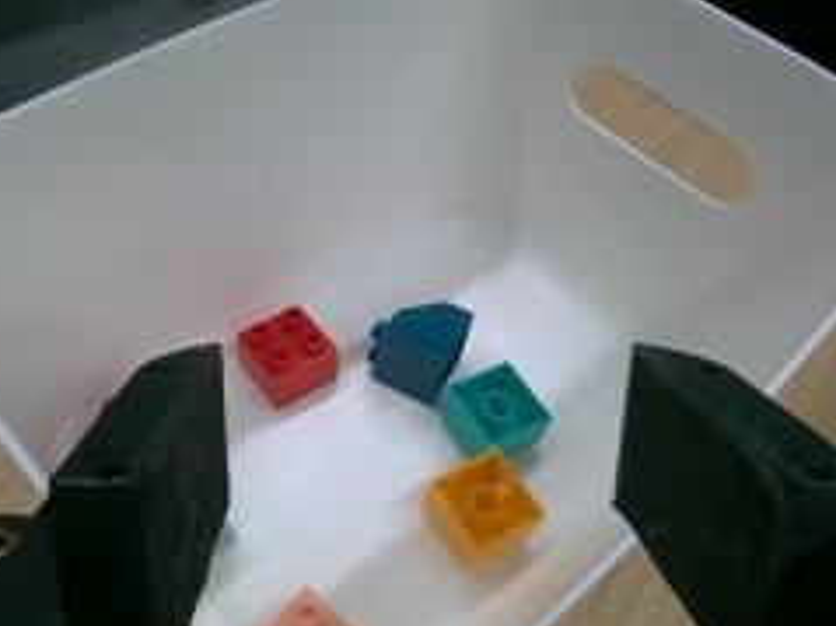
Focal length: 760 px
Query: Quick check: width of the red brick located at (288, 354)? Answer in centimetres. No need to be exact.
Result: about 4 cm
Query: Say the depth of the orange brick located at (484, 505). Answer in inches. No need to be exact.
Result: about 11 in
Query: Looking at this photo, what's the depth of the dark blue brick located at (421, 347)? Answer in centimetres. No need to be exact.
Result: about 30 cm
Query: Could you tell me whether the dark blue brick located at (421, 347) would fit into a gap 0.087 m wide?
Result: yes
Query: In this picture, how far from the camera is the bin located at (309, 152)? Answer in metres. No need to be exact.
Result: about 0.29 m
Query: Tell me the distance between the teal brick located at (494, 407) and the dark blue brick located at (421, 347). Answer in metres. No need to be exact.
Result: about 0.04 m
